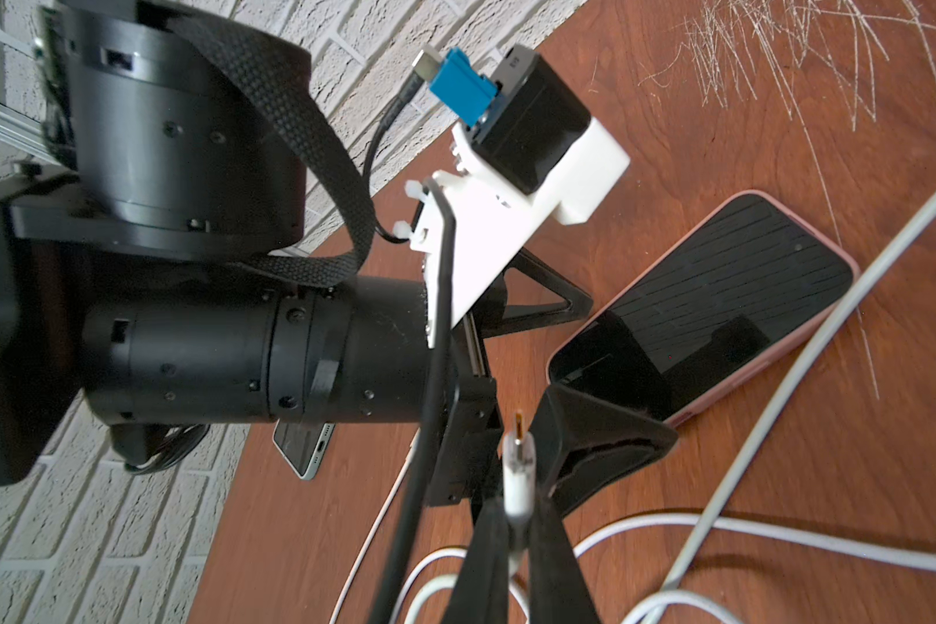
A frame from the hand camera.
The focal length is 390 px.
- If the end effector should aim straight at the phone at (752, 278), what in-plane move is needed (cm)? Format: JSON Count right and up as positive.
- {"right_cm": 11.2, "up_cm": 1.1}
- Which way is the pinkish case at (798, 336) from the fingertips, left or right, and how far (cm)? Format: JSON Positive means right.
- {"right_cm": 11.9}
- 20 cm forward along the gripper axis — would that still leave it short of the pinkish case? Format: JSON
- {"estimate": false}
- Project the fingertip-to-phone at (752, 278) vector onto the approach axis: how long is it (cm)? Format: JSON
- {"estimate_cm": 11.4}
